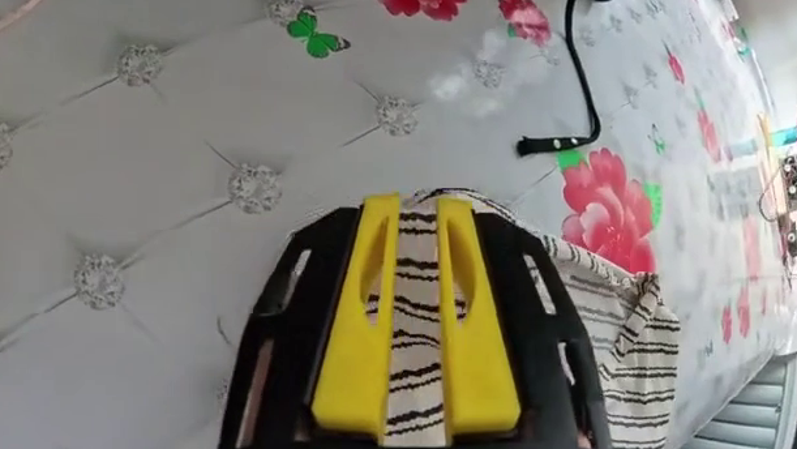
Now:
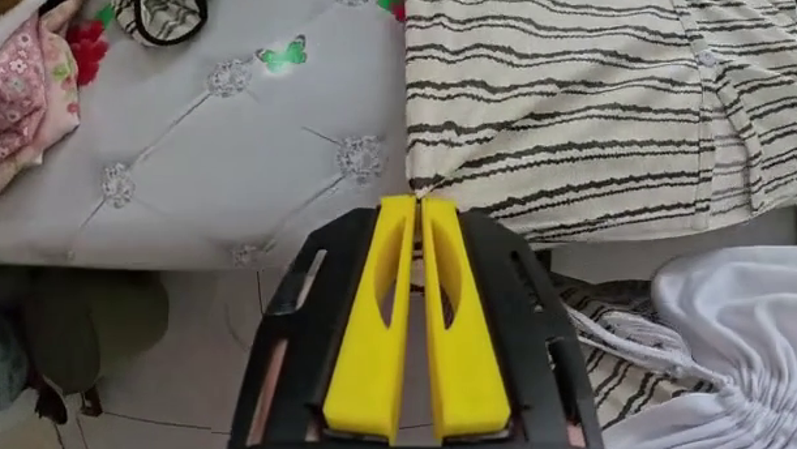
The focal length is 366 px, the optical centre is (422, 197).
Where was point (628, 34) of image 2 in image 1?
hidden
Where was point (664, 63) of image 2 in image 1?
hidden
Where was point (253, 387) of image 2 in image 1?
on the gripper
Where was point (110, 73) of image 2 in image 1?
out of view
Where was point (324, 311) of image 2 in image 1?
on the gripper
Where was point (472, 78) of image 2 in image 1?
out of view
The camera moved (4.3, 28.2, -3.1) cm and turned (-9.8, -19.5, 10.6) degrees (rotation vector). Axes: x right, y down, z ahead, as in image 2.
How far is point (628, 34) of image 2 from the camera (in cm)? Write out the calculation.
Match in image 1: hidden, so can't triangulate
Depth by eye ~ 30.5 cm
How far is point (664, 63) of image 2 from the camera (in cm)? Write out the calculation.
Match in image 1: hidden, so can't triangulate
Depth by eye ~ 30.8 cm
